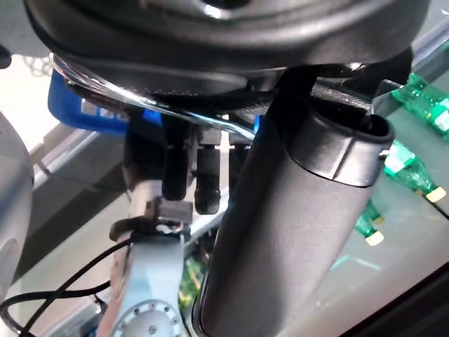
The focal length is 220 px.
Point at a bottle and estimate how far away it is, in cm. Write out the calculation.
Location: (404, 166)
Edges: (405, 185), (423, 163)
Span in pixels = √((423 − 405)² + (185 − 163)²) = 28 px
True span ≈ 5.6 cm
Depth = focal length × true span ÷ span in pixels = 220 × 5.6 ÷ 28 = 44.0 cm
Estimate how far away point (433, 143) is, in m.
0.639
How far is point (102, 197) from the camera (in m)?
0.877
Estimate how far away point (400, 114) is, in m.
0.687
